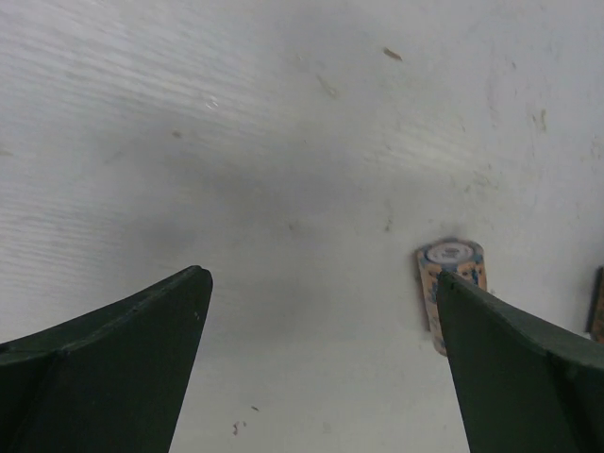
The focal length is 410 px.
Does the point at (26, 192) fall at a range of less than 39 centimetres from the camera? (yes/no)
Yes.
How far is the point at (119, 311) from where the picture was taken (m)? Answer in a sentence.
The z-distance from the camera to the point at (119, 311) is 0.102 metres.
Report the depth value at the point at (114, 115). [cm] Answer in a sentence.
The z-distance from the camera to the point at (114, 115) is 19.2 centimetres.
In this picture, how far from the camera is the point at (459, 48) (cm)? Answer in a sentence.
Along the camera's viewing axis, the point at (459, 48) is 23.8 centimetres out.
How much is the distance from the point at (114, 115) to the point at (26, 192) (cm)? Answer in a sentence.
Between the point at (114, 115) and the point at (26, 192), the distance is 5.1 centimetres.
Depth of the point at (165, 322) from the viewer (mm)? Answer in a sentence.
Measured from the camera, the point at (165, 322) is 115 millimetres away.
